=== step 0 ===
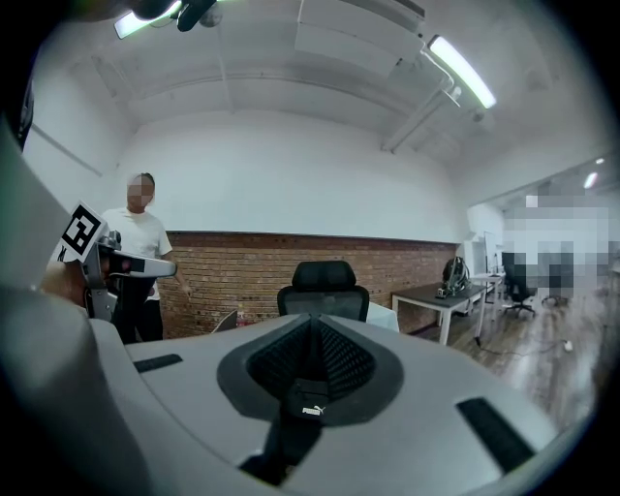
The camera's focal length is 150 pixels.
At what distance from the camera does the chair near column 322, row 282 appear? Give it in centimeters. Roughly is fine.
77

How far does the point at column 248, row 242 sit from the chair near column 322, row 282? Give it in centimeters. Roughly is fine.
90

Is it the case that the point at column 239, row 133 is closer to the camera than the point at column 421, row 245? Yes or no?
Yes

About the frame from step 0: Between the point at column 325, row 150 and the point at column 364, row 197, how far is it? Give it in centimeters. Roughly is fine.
69

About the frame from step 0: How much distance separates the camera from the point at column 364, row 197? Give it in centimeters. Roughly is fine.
152

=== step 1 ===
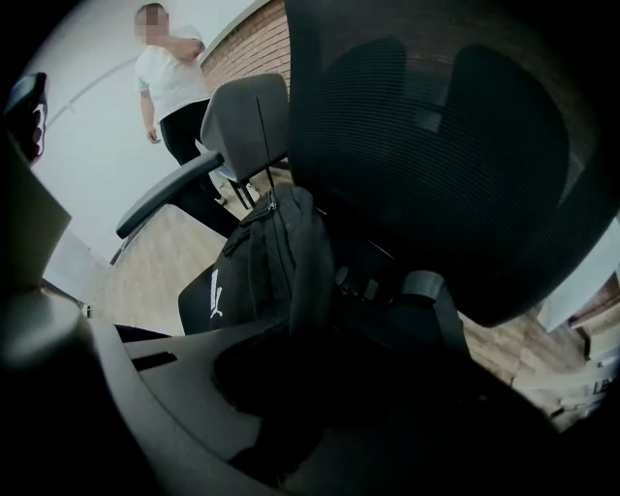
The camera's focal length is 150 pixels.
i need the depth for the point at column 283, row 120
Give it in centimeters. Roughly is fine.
53

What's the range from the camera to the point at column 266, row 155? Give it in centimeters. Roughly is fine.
61

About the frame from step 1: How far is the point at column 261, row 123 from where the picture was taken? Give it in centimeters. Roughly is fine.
47

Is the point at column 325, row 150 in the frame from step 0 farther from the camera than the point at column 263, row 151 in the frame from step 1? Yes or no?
Yes

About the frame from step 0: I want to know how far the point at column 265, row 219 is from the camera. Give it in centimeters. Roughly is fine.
127

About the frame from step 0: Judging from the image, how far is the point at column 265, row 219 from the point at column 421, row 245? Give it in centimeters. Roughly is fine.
205

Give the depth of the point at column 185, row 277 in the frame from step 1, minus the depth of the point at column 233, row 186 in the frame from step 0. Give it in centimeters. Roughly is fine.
-32

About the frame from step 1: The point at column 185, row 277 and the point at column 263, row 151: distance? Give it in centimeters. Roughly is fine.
107

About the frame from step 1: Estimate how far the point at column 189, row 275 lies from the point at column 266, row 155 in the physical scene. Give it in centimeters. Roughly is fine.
103

